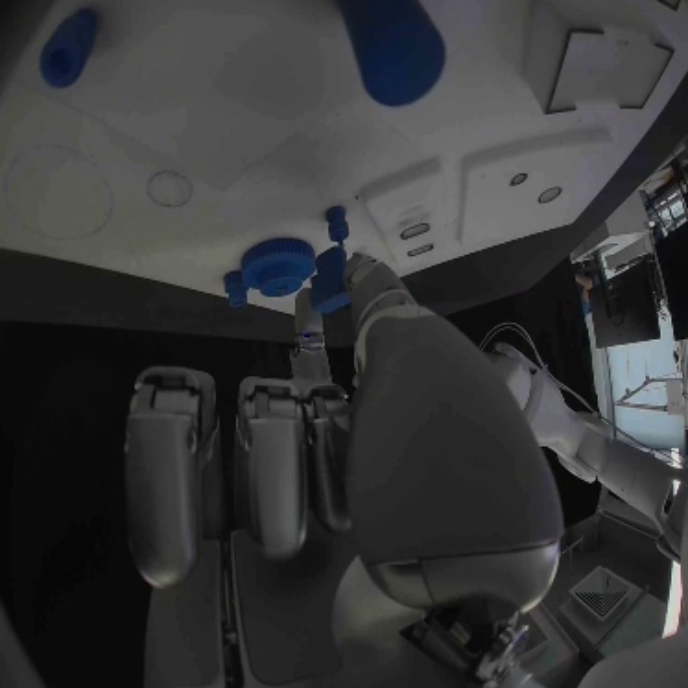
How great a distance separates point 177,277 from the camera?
173 mm

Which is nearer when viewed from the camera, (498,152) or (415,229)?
(498,152)

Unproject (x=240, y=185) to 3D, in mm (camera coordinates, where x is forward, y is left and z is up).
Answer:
(116, 55, 67)

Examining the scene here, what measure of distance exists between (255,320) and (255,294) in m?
0.095

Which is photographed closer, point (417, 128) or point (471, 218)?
point (417, 128)

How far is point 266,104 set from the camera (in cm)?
6.9

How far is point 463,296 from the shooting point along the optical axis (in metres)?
0.492

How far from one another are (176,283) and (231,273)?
0.049 meters

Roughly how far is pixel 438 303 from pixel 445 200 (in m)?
0.361

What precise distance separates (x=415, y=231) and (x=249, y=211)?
0.126m

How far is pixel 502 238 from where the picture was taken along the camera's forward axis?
23.6 cm

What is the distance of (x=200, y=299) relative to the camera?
0.741 ft

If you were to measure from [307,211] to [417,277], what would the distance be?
0.212 m

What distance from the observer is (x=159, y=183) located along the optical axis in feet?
0.305

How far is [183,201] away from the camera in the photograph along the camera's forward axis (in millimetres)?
110

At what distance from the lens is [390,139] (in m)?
0.110

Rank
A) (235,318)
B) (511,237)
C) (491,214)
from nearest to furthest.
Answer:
(491,214)
(511,237)
(235,318)

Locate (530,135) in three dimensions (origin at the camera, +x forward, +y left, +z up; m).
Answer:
(0.104, -0.111, 0.104)

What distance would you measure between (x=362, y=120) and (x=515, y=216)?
0.176 m

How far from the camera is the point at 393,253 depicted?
22.1 cm

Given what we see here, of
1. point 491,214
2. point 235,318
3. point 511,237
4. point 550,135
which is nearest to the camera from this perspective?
point 550,135

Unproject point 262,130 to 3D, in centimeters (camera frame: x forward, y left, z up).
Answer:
(7.9, 3.1, 6.5)

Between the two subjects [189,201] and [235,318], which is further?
[235,318]
